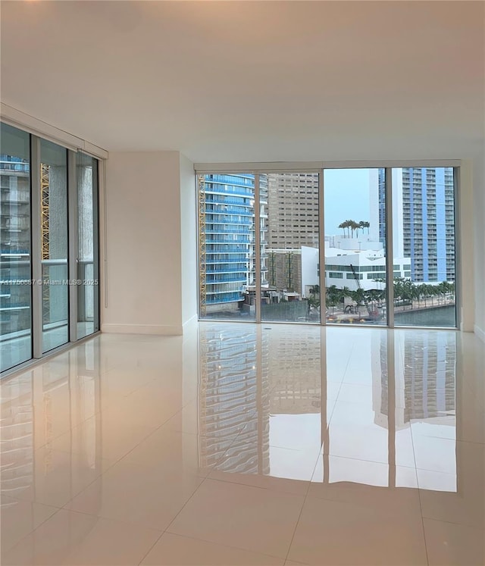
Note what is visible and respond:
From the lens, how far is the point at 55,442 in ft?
9.30

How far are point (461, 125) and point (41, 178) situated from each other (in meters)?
4.90

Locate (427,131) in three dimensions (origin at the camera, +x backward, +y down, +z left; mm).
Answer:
(-5195, -1820, -2215)

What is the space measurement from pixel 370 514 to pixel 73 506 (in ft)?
4.70

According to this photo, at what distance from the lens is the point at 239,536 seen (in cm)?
189

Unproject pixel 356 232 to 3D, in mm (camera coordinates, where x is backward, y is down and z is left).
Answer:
(-7246, -850, -1910)

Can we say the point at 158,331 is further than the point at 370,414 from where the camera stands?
Yes

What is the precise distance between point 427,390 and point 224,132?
11.8ft

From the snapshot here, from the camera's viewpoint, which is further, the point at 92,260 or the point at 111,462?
the point at 92,260

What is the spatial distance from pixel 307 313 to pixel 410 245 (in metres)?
2.03

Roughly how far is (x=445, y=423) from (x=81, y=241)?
16.2 ft

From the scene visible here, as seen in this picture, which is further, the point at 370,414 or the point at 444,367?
the point at 444,367

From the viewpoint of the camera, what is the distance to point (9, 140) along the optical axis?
14.7 ft

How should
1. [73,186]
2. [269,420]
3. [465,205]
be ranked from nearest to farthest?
[269,420] < [73,186] < [465,205]

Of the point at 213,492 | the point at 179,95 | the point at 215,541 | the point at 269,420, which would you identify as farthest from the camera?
the point at 179,95

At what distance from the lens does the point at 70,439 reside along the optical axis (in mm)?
2889

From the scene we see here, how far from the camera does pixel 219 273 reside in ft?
25.3

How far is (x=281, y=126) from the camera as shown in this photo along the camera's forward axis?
494cm

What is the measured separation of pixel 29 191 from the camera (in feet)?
15.8

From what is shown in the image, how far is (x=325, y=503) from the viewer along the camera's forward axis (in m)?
2.14

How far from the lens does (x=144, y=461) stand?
2.57 metres

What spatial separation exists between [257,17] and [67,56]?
1.47 metres

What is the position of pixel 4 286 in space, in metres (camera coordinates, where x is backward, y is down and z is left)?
(-4.43, 0.03, 2.43)
